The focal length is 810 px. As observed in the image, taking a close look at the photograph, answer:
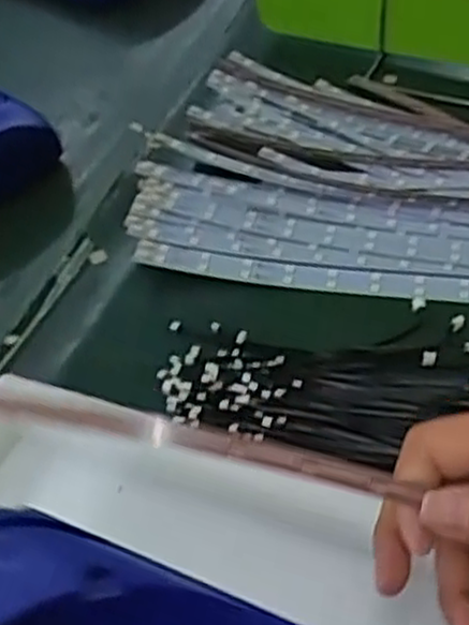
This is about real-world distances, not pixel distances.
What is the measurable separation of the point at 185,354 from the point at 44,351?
0.305 ft

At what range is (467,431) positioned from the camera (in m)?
0.30

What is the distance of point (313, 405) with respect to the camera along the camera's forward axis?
439 mm

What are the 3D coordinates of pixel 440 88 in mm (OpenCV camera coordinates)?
(180, -196, 697)

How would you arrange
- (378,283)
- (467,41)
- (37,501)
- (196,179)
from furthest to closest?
(467,41)
(196,179)
(378,283)
(37,501)

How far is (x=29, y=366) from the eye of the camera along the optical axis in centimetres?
50.0

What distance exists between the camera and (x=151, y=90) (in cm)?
88.7

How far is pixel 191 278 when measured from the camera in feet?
1.73

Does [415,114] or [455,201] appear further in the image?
[415,114]

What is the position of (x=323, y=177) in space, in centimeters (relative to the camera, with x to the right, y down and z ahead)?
(6.5, -9.8, 58.6)

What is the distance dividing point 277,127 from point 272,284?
0.16m

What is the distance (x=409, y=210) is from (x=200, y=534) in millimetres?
271

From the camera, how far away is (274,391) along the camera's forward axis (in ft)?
1.46

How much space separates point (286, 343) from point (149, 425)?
18.6 centimetres

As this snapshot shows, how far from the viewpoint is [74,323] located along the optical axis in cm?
52.1

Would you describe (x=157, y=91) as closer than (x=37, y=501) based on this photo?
No

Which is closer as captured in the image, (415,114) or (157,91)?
(415,114)

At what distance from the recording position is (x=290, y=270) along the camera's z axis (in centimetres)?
52.9

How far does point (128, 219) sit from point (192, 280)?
72mm

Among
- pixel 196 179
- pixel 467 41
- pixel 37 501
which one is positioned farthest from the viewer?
pixel 467 41

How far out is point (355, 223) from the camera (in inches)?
21.86

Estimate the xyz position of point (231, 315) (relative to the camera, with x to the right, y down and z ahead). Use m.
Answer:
(-0.002, 0.002, 0.505)

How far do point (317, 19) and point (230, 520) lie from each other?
0.66 metres
